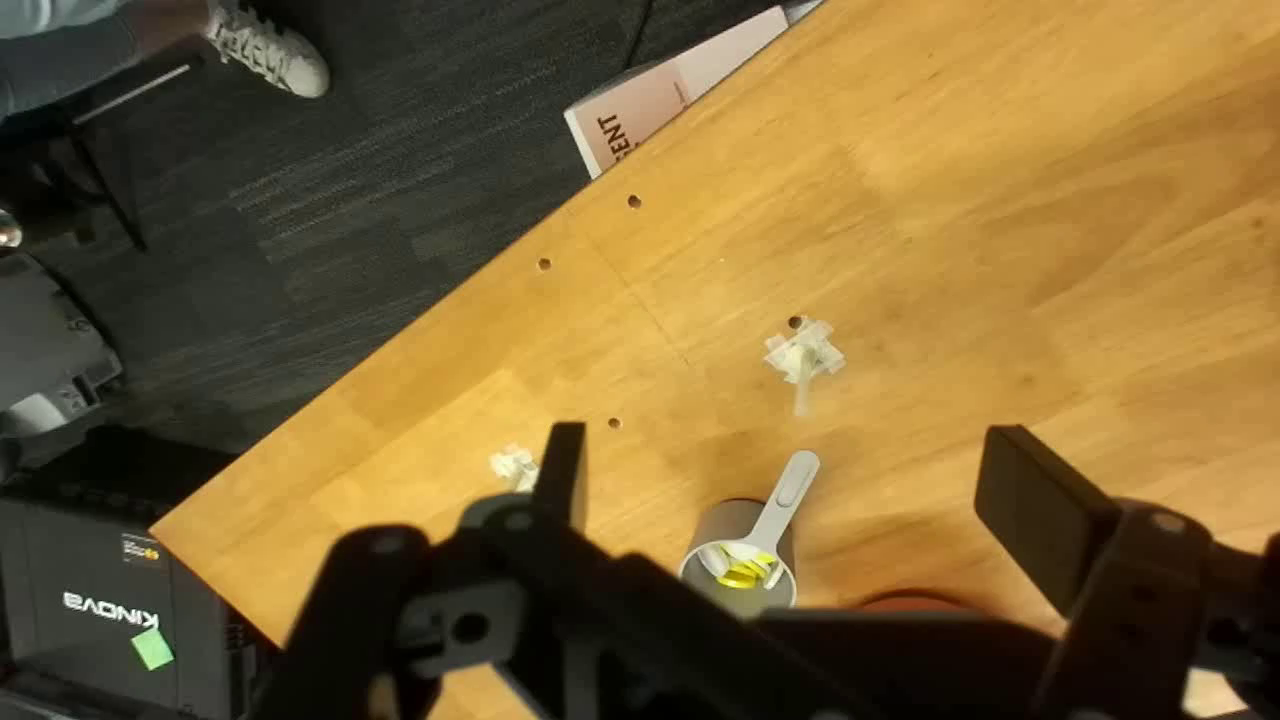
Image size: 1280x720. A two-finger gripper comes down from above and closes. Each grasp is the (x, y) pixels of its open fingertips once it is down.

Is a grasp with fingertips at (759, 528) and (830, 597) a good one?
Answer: No

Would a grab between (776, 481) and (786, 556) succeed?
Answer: No

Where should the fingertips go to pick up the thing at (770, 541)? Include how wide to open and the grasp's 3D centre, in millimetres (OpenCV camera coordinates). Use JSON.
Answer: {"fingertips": [[740, 464], [817, 516]], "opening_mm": 68, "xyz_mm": [96, 89, 517]}

